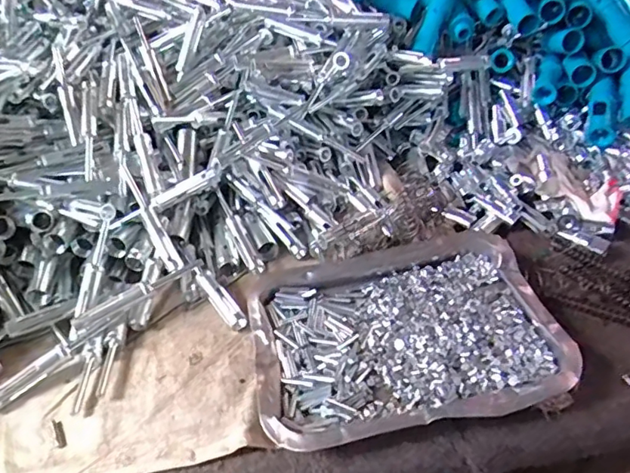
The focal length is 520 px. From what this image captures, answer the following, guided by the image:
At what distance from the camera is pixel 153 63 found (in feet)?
2.117

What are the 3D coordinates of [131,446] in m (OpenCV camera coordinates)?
(-0.147, 0.167, 0.412)

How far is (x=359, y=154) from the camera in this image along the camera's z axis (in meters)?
0.652

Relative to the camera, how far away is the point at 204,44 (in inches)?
26.88

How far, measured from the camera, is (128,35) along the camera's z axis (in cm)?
65.8

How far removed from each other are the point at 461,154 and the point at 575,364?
329 millimetres

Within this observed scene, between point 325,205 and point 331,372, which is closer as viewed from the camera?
point 331,372

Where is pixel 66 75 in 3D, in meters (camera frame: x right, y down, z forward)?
(-0.299, -0.193, 0.620)

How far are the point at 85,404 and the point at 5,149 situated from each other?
13.10 inches

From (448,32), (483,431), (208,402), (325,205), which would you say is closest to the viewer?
(483,431)

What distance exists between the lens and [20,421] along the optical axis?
438mm

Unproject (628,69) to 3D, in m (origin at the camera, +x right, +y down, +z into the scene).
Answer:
(0.399, -0.212, 0.659)

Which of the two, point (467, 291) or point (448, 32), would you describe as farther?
point (448, 32)

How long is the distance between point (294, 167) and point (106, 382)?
304mm

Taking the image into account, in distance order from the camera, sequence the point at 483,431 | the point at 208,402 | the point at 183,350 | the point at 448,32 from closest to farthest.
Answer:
1. the point at 483,431
2. the point at 208,402
3. the point at 183,350
4. the point at 448,32

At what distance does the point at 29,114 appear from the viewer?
0.616 metres

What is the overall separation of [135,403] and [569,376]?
354 mm

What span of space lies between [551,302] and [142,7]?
610 millimetres

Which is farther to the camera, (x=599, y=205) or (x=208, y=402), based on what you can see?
(x=599, y=205)

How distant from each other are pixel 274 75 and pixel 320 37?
7.6cm

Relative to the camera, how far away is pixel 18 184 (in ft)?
1.874

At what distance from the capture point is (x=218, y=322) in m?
0.510

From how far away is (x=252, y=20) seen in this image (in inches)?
26.52
